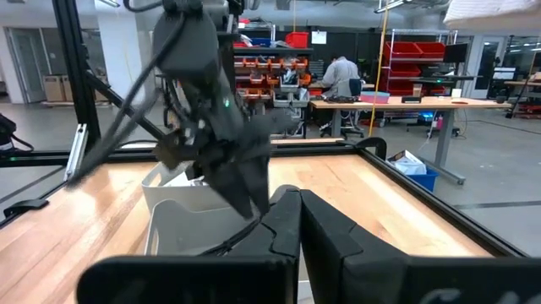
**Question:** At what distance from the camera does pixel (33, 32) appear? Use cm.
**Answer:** 378.0 cm

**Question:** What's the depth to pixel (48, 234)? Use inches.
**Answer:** 16.2 in

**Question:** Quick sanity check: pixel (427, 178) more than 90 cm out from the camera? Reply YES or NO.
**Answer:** YES

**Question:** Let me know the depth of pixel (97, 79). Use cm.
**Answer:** 64.4 cm

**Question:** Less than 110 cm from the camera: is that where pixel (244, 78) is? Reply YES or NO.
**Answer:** NO

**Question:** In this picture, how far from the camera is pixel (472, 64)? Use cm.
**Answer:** 404.4 cm

